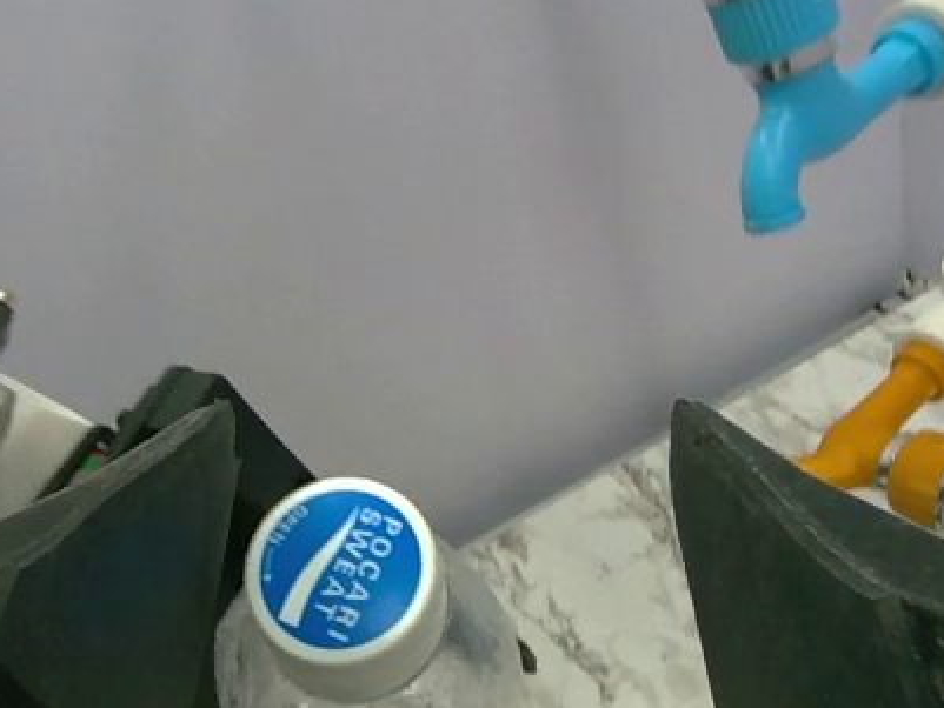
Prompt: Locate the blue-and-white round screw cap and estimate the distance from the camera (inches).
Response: x=344, y=570, 5.4 in

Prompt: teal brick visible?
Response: No

